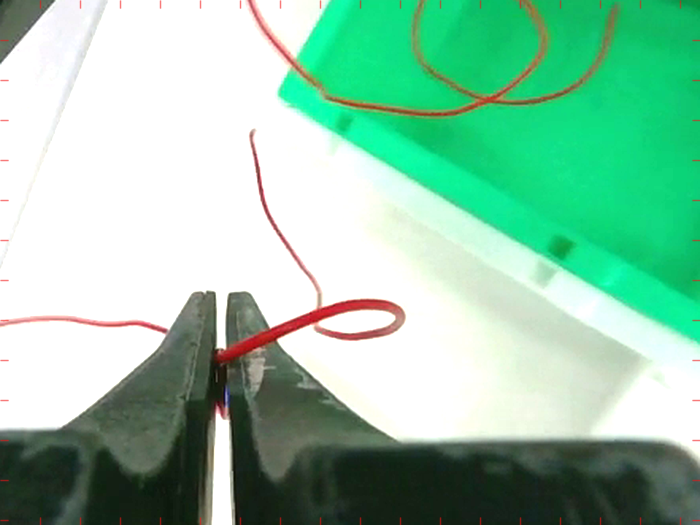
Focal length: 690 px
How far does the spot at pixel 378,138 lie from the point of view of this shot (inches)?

9.9 inches

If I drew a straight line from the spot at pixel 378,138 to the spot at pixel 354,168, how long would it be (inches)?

0.5 inches

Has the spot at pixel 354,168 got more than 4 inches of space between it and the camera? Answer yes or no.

yes

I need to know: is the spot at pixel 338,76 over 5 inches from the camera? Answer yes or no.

yes

